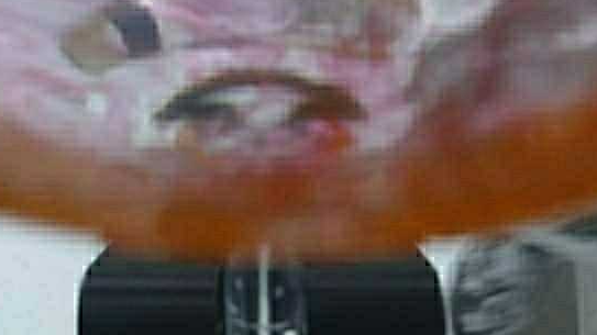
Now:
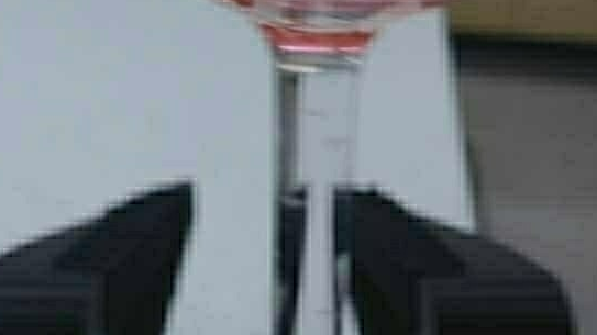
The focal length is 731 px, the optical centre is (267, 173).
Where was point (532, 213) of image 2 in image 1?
out of view
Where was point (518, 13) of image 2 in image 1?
out of view
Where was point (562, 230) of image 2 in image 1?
out of view
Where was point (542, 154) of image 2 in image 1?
out of view
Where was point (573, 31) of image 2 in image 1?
out of view
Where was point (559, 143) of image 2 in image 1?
out of view
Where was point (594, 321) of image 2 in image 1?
out of view
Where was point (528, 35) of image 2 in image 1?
out of view
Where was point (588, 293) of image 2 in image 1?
out of view
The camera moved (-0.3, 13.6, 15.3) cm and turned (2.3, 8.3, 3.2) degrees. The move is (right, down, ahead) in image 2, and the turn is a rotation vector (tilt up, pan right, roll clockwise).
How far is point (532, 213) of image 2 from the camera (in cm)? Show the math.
In image 1: out of view, so can't triangulate
Estimated depth ≈ 189.2 cm
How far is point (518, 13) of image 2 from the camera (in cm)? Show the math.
In image 1: out of view, so can't triangulate
Estimated depth ≈ 300.4 cm
